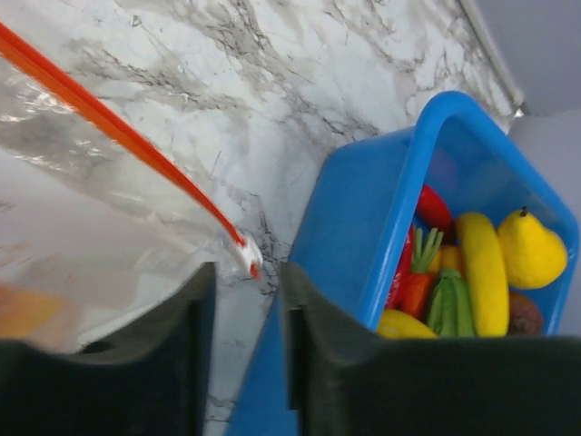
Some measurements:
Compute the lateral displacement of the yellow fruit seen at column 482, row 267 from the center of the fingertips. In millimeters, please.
Seen from the wrist camera, the yellow fruit seen at column 482, row 267 is offset from the fingertips by 219 mm to the right.
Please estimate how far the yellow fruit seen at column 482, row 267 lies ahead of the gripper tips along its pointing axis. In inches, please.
To be level with the yellow fruit seen at column 482, row 267, the gripper must still advance 5.0 in.
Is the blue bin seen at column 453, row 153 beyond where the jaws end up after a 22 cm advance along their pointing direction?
Nope.
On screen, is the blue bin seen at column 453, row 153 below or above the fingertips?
In the photo, the blue bin seen at column 453, row 153 is above the fingertips.
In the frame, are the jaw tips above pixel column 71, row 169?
Nope.
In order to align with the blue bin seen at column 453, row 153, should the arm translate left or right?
To center on the blue bin seen at column 453, row 153, the arm must translate right.
